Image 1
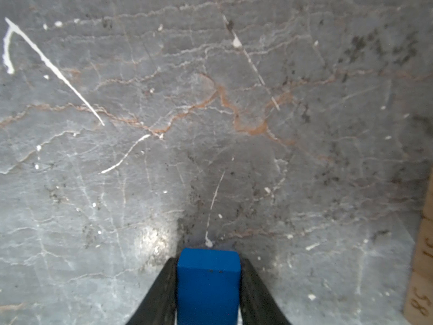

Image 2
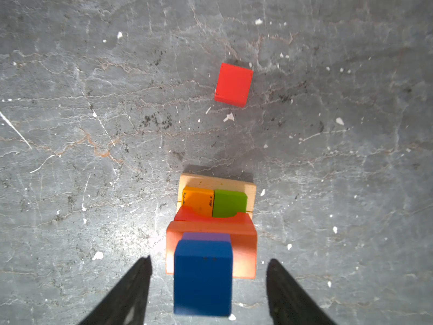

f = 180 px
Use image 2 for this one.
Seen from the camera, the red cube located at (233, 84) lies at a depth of 16.9 centimetres.
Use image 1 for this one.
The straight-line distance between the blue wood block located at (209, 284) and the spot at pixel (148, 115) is 8.1 centimetres.
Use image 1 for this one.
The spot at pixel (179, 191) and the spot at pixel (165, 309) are 4.6 centimetres apart.
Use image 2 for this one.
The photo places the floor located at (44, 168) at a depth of 18.4 centimetres.
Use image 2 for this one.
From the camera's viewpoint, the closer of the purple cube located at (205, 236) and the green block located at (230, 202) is the purple cube.
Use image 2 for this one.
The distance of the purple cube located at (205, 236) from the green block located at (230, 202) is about 5.7 centimetres.
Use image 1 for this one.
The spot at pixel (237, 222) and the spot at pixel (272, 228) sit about 1.8 centimetres from each other.
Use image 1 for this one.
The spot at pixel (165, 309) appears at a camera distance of 6.7 centimetres.
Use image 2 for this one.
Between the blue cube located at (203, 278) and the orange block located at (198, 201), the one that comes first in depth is the blue cube.
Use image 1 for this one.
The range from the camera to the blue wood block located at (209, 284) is 8.3 centimetres.
